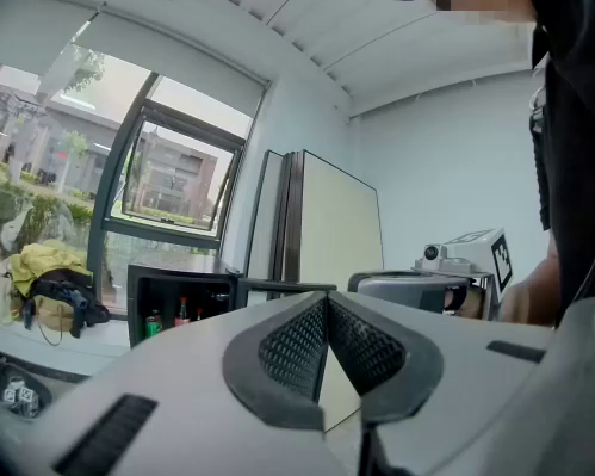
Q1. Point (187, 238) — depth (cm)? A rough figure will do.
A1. It's roughly 133 cm from the lens.

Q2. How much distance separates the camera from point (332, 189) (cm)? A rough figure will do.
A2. Depth: 114 cm.

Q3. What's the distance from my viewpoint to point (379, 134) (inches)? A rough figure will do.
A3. It's 59 in away.

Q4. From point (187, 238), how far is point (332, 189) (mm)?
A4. They're about 1144 mm apart.

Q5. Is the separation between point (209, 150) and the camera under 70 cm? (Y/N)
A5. N.

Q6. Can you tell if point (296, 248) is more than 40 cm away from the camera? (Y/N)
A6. Y.

